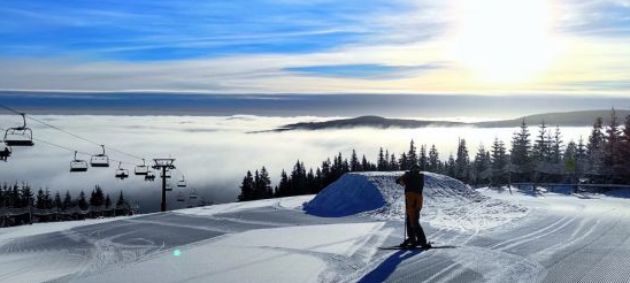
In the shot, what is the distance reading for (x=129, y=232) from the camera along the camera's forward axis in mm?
19373

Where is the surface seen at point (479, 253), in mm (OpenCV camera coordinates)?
(3530, 2399, 12450)

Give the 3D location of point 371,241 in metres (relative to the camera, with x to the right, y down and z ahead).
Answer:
(1.45, 2.53, 14.88)

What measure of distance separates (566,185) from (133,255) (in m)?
37.0

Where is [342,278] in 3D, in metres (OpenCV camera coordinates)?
(0.47, 2.36, 10.10)

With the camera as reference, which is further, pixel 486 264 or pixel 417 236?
pixel 417 236

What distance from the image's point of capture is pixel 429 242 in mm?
14393

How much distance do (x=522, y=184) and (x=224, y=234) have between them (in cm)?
3535

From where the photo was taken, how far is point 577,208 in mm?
23360

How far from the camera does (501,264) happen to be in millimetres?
11196

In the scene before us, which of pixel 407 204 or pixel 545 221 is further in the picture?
pixel 545 221

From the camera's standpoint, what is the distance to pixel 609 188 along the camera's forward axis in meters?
46.1

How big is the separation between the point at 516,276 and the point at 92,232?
1471 centimetres

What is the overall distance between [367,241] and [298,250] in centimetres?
237

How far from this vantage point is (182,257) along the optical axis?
12.8m

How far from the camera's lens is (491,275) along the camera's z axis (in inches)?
398

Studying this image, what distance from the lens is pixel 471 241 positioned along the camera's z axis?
47.8 ft

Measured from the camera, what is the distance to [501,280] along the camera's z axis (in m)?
9.74

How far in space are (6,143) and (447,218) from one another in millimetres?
19732

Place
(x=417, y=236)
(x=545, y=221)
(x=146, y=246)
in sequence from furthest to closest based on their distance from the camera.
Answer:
(x=545, y=221) > (x=146, y=246) > (x=417, y=236)

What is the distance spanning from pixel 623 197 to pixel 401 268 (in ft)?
96.8

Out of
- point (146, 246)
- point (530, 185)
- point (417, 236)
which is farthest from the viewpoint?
point (530, 185)
